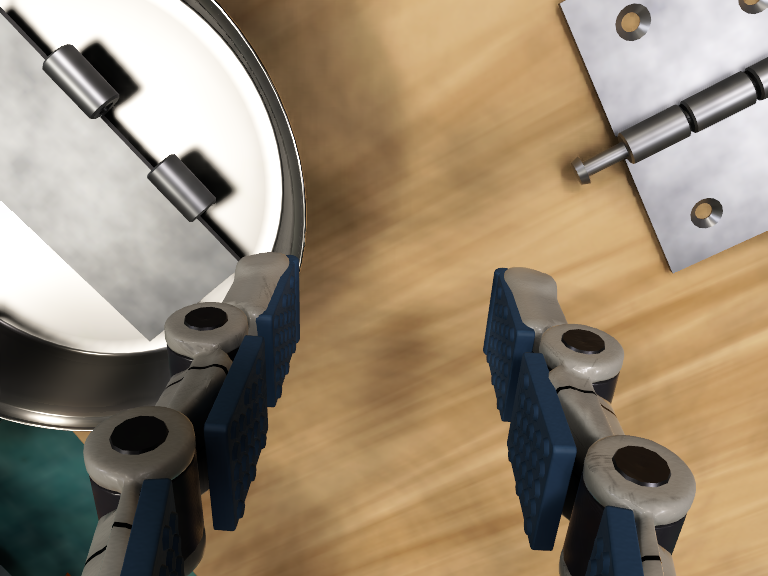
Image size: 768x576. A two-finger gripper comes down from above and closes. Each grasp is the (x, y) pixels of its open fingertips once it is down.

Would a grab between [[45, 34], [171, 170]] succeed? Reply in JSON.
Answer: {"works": false, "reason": "blocked"}

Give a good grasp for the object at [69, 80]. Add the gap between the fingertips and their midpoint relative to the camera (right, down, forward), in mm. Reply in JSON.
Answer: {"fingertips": [[49, 121], [124, 41]], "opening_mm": 33, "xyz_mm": [-87, -60, 194]}

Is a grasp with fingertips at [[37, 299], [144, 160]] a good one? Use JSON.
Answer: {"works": false, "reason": "finger_hits_object"}

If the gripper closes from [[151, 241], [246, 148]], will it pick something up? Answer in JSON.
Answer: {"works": true}

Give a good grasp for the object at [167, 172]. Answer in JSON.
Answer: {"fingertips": [[149, 221], [224, 148]]}

